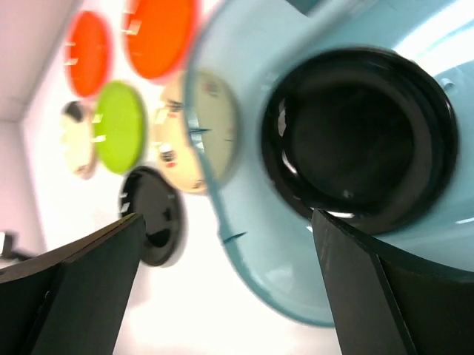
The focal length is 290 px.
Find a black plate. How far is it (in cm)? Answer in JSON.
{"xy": [147, 195], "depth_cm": 44.6}
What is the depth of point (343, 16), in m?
0.245
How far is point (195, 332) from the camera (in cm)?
40.7
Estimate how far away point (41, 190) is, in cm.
78.0
